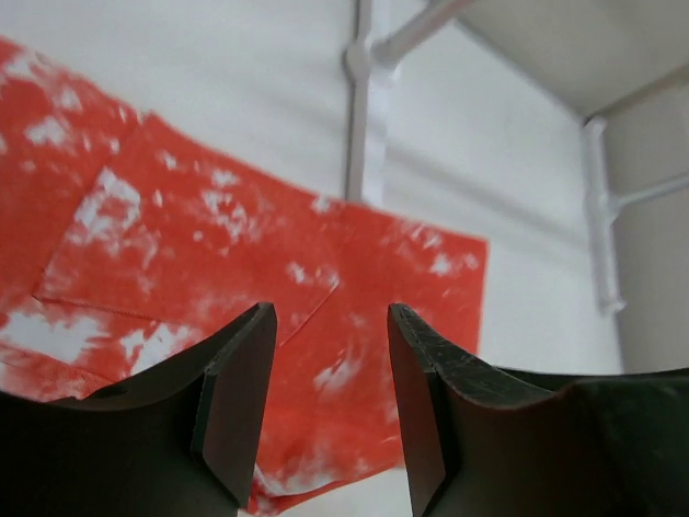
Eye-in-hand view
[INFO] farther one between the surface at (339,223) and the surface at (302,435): the surface at (339,223)
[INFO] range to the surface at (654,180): 757 millimeters
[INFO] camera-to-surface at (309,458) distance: 260 millimeters
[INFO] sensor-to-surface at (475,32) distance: 646 millimeters
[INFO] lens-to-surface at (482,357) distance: 474 millimeters
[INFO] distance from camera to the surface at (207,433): 78 millimeters
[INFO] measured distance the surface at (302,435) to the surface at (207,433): 202 millimeters
